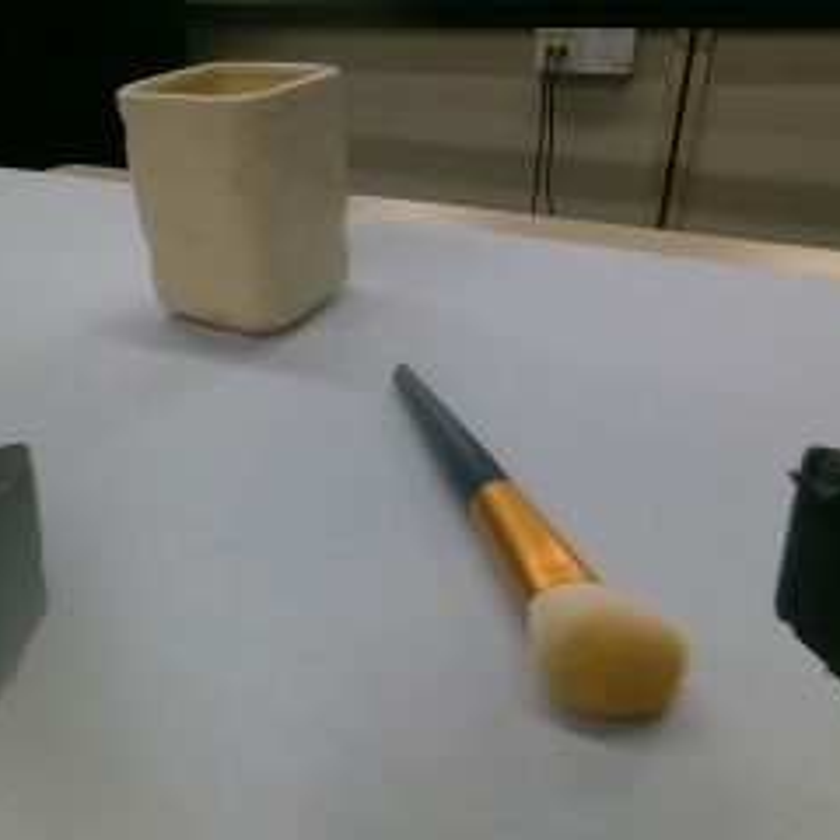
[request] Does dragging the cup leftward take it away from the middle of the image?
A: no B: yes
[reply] B
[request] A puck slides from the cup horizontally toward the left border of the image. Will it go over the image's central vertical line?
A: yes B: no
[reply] B
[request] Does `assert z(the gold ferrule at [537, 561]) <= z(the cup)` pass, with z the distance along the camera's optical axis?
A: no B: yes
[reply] B
